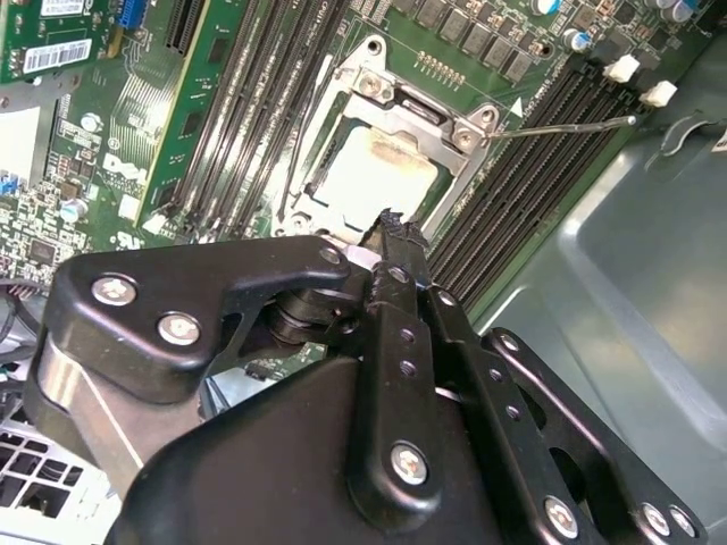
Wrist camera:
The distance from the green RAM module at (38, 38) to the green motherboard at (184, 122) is 5.2 cm.
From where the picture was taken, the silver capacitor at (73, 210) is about 20.6 cm away.
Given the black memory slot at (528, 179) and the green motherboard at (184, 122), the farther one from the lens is the black memory slot.
